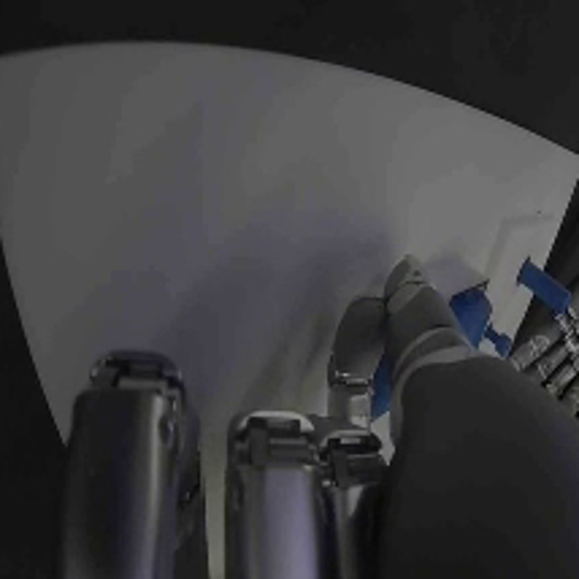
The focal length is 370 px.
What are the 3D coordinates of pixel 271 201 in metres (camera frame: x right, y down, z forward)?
(-0.005, -0.019, 0.100)

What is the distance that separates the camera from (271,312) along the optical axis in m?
0.12

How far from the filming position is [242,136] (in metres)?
0.09

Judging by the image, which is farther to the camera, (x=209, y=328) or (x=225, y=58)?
(x=209, y=328)

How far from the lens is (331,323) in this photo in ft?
0.45

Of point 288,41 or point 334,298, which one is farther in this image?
point 334,298

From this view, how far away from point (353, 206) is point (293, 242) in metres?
0.02

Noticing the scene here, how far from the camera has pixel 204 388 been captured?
11.1cm

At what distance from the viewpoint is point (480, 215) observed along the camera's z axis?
0.565ft

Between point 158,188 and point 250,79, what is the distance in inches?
1.10

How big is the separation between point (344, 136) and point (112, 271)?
0.07 meters

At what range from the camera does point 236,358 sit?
0.375ft

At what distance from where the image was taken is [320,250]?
118mm

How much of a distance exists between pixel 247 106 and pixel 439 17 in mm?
74

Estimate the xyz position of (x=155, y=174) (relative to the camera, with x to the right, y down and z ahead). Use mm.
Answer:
(-30, -20, 80)

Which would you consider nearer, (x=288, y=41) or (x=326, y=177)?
(x=288, y=41)

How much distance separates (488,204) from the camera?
173 mm

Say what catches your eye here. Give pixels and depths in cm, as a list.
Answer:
- board (198, 190): 8.7 cm
